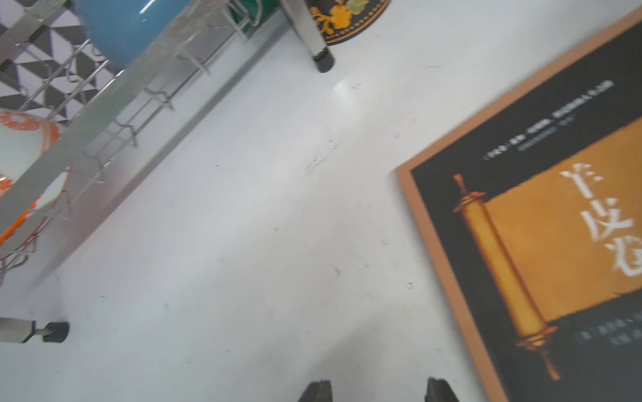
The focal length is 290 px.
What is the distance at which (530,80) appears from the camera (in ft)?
0.521

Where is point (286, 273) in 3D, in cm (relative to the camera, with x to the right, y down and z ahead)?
(-2.3, 4.8, 20.6)

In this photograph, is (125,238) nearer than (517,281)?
No

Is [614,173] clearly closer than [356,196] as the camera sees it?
Yes

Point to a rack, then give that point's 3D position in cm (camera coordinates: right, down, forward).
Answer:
(103, 114), at (-13.6, -5.1, 20.0)

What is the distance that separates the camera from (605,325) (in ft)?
0.366

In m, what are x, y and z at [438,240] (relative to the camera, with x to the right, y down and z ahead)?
(0.066, 0.021, 0.158)

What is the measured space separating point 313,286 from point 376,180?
7.9cm

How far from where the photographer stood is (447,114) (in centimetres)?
19.0

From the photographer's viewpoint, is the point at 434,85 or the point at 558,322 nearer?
the point at 558,322

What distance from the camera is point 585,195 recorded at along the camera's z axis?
12.9 centimetres

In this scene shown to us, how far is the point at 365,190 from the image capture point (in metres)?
0.199

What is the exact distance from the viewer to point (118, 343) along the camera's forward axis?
0.848 ft

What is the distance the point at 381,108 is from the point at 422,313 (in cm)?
13.5

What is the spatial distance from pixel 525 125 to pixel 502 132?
0.011 m

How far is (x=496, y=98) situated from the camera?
0.585 feet

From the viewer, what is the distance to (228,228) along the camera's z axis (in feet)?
0.799

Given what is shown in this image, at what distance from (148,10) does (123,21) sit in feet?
0.065
